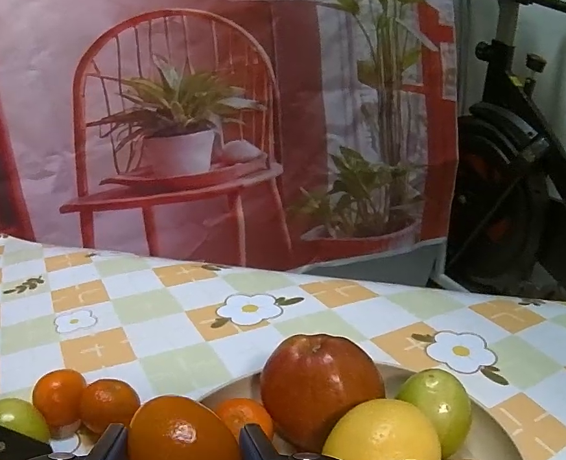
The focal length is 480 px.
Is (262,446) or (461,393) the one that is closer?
(262,446)

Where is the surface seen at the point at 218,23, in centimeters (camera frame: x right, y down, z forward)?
(-10.8, -41.4, 89.6)

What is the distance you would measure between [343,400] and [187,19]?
0.833m

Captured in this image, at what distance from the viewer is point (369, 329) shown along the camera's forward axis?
0.379m

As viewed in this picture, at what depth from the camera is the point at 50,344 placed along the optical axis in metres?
0.364

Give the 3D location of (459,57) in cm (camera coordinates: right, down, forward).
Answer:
(50.2, -48.8, 122.3)

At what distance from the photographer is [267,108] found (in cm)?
99.6

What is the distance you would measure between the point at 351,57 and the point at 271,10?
0.699 ft

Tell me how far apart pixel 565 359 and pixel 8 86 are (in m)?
0.907

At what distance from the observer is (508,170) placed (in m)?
1.155

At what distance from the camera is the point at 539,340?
355 mm

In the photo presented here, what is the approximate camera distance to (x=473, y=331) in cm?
37.2

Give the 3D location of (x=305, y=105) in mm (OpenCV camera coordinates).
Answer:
(56, -270, 1032)

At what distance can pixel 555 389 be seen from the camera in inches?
11.61

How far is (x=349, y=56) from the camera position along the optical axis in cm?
104.0

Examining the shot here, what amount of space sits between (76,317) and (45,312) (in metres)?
0.041

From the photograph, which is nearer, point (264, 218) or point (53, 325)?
point (53, 325)

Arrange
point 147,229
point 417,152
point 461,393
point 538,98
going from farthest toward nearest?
point 538,98 → point 417,152 → point 147,229 → point 461,393

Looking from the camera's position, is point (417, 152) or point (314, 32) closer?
point (314, 32)

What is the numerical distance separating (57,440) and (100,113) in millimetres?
720

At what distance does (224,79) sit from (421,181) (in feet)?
1.861

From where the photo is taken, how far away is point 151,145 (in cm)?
91.3

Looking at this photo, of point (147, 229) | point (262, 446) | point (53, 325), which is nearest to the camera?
point (262, 446)
